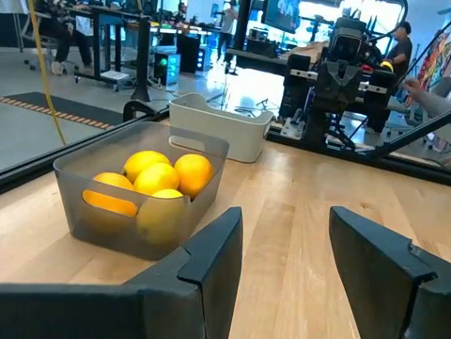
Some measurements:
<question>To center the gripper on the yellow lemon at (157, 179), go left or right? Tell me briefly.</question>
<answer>Left, as far as I can tell.</answer>
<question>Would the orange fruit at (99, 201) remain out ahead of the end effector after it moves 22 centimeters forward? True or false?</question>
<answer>false</answer>
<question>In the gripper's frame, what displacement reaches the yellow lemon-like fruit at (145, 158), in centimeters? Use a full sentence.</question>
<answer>The gripper should go 16 centimeters left, 6 centimeters down and 29 centimeters forward.</answer>
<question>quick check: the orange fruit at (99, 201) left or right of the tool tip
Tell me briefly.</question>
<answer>Left, as far as I can tell.</answer>
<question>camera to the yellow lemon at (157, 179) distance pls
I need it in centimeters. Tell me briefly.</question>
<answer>Close to 36 centimeters.</answer>
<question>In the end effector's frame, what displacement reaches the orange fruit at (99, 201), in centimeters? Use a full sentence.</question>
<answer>The gripper should go 16 centimeters left, 7 centimeters down and 17 centimeters forward.</answer>
